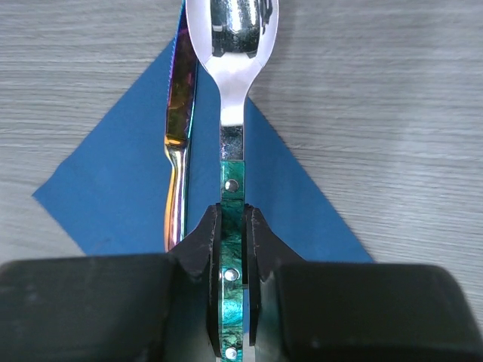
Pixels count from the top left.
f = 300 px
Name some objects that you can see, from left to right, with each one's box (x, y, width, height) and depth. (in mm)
1. blue napkin: [34, 44, 337, 218]; 236 mm
2. shiny metallic knife: [165, 1, 33, 251]; 189 mm

